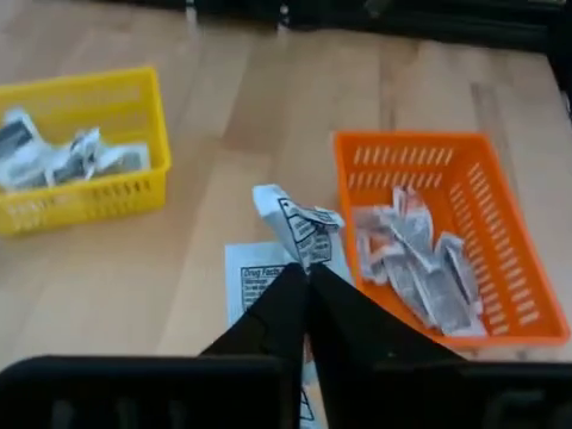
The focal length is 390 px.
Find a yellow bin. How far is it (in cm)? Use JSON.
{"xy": [106, 100], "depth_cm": 32.1}
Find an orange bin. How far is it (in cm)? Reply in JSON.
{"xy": [445, 165], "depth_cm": 29.8}
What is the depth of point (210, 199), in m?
0.31
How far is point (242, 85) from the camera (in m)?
0.39
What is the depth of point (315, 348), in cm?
9.1
